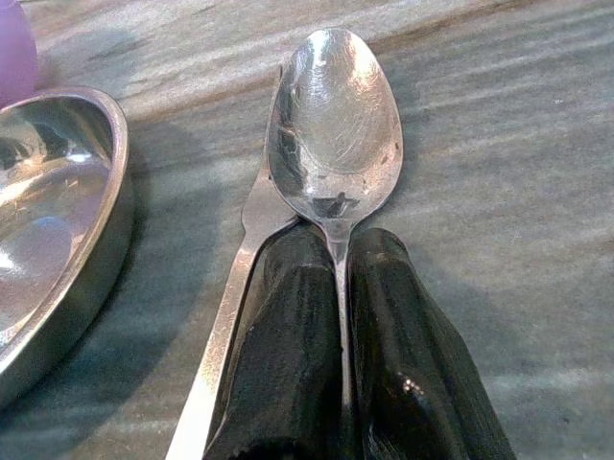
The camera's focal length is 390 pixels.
Estimate the distance between the camera and point column 30, row 228. Roughly is fine. Reply in plain English.
Answer: Around 138mm.
Point column 74, row 151 — depth? Roughly is fine. Reply in plain English.
Answer: It's roughly 144mm from the lens.
In this image, which is closer: point column 72, row 142 or point column 271, row 174? Reply in plain English.
Answer: I'd say point column 271, row 174.
200mm — is the spoon located at column 334, row 130 closer than that to the camera? True or false?
Answer: true
How do point column 501, row 59 and point column 70, row 65 compare, which is closer to the camera? Reply in plain English.
Answer: Point column 501, row 59, by the look of it.
please estimate depth for point column 236, row 272
Roughly is fine. Reply in plain English.
Answer: 102mm from the camera.
Work out how far the spoon located at column 334, row 130 is from point column 501, row 59. Roughly is fine. Reply in plain English.
Answer: It's about 56mm.
